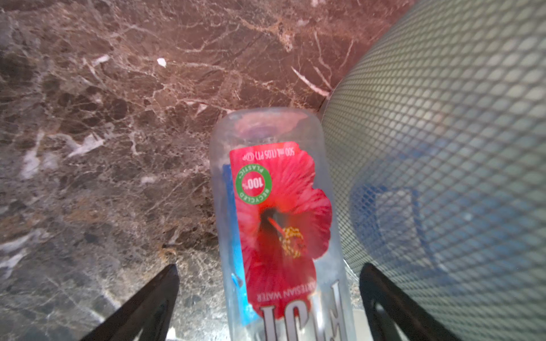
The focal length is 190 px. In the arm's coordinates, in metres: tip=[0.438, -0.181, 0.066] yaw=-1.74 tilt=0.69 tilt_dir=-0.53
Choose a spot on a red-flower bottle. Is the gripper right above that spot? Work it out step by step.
Red-flower bottle: pixel (283, 265)
Spot straight below the gripper: (265, 275)
Offset right in the picture ≈ 0.003 m
Offset up in the picture ≈ 0.008 m
Picture right, in the arm's axes = (cos(yaw), sin(yaw)) = (cos(-1.74), sin(-1.74)) = (-0.168, -0.986)
Picture up, in the arm's axes = (-sin(yaw), cos(yaw)) = (0.986, -0.168)
Move = offset right × picture right + offset up × picture up = 0.003 × (-0.168, -0.986) + 0.008 × (0.986, -0.168) = (0.007, -0.004) m
Goal = tip + move = (0.438, -0.181) + (0.007, -0.004) = (0.445, -0.185) m
Length of the move = √(0.007² + (-0.004)²) = 0.008 m
Lined up (within 0.02 m)? 0.008 < 0.02, so yes
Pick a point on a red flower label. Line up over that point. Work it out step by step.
Red flower label: pixel (283, 210)
Spot straight below the gripper: (265, 275)
Offset right in the picture ≈ 0.003 m
Offset up in the picture ≈ 0.030 m
Picture right, in the arm's axes = (cos(yaw), sin(yaw)) = (cos(-1.74), sin(-1.74)) = (-0.168, -0.986)
Picture up, in the arm's axes = (-sin(yaw), cos(yaw)) = (0.986, -0.168)
Move = offset right × picture right + offset up × picture up = 0.003 × (-0.168, -0.986) + 0.030 × (0.986, -0.168) = (0.029, -0.008) m
Goal = tip + move = (0.438, -0.181) + (0.029, -0.008) = (0.467, -0.189) m
Length of the move = √(0.029² + (-0.008)²) = 0.030 m
Already lined up (within 0.02 m)? 0.030 ≥ 0.02, so no
